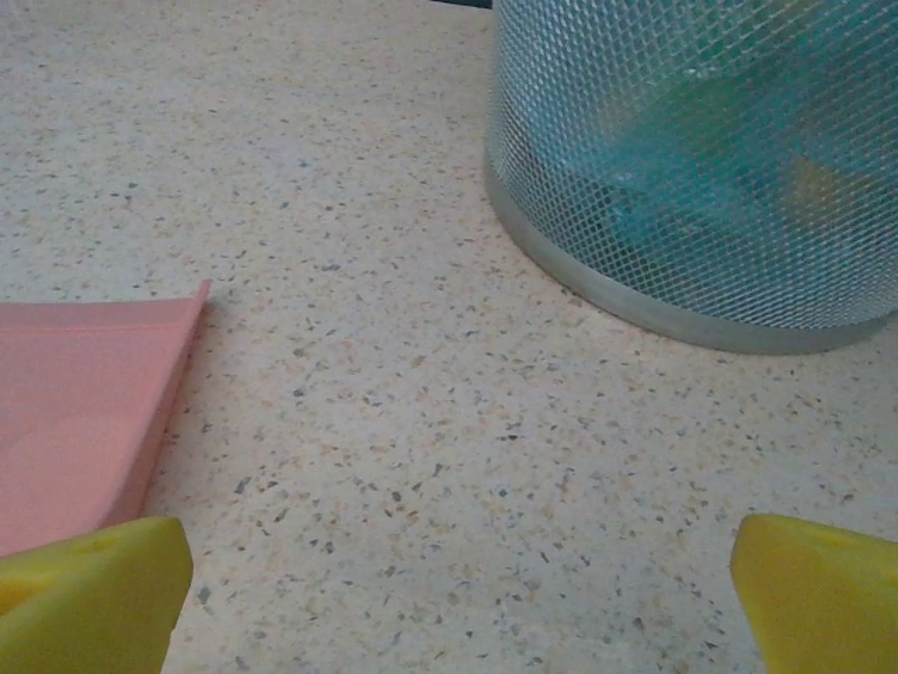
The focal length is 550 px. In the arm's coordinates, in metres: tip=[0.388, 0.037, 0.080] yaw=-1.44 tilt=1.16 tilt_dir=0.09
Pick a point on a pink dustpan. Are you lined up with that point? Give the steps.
Pink dustpan: pixel (91, 372)
Going straight down, the gripper lands at: (436, 638)
Offset right in the picture ≈ -0.122 m
Offset up in the picture ≈ 0.081 m
Picture right, in the arm's axes = (cos(yaw), sin(yaw)) = (cos(-1.44), sin(-1.44)) = (0.130, -0.991)
Picture up, in the arm's axes = (-sin(yaw), cos(yaw)) = (0.991, 0.130)
Move = offset right × picture right + offset up × picture up = -0.122 × (0.130, -0.991) + 0.081 × (0.991, 0.130) = (0.064, 0.131) m
Target = tip + move = (0.388, 0.037) + (0.064, 0.131) = (0.452, 0.168) m
Length of the move = √(0.064² + 0.131²) = 0.146 m
Lined up (within 0.02 m)? 0.146 ≥ 0.02, so no
